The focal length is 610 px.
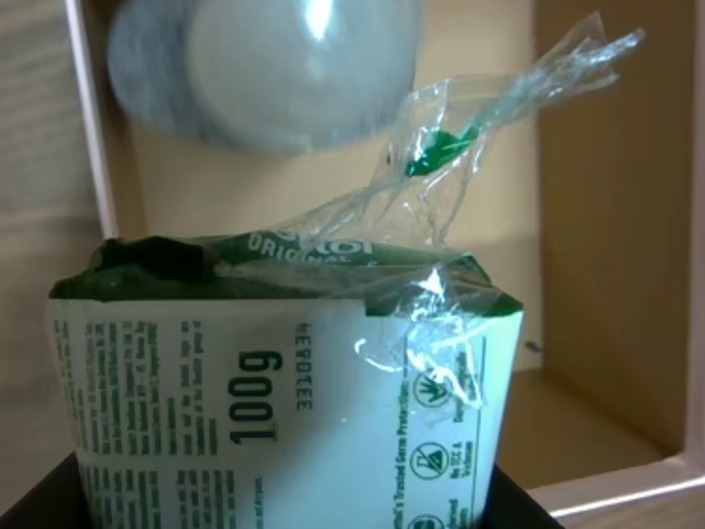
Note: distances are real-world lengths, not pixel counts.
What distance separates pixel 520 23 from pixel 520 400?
17.1 centimetres

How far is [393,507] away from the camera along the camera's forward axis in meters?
0.073

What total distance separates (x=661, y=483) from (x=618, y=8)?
0.166 metres

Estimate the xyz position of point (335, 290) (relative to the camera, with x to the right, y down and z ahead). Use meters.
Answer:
(-0.002, 0.003, 0.071)

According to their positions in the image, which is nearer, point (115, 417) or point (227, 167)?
point (115, 417)

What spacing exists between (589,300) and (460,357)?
22.1cm

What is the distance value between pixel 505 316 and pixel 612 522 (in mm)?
338

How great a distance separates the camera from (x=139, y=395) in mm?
67

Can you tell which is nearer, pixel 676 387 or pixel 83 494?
pixel 83 494

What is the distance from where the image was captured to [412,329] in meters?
0.069

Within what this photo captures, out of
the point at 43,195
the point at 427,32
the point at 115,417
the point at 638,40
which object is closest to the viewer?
the point at 115,417

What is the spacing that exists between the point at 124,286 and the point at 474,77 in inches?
8.50

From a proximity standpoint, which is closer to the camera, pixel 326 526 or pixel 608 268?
pixel 326 526

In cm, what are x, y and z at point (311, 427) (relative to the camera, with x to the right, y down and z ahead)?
(-0.5, 1.9, 6.9)

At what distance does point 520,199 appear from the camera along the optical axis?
295mm

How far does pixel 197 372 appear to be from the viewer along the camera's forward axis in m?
0.067

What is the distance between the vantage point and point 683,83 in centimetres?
20.2

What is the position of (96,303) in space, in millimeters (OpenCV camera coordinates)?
(-28, 4, 64)

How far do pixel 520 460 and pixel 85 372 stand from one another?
0.208 m

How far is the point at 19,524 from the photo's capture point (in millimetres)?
63

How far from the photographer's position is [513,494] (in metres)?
0.078

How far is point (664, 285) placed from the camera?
225 millimetres

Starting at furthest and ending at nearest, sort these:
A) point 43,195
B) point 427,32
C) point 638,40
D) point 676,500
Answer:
1. point 676,500
2. point 427,32
3. point 43,195
4. point 638,40
